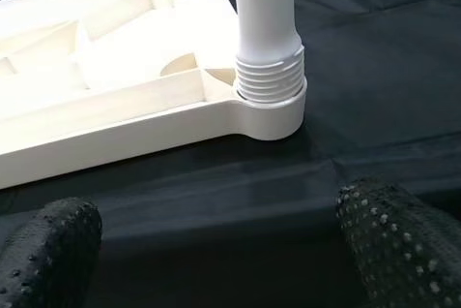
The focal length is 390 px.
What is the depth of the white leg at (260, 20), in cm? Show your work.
Real size ≈ 3.5 cm
Edge pixels: (239, 22), (293, 19)
Apparent size = sqrt((293 - 239)^2 + (22 - 19)^2) = 54 px
Distance from the camera = focal length * real size / apparent size = 390 * 3.5 / 54 = 25.3 cm
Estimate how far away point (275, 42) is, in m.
0.257
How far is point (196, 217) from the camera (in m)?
0.287
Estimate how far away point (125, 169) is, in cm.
32.2
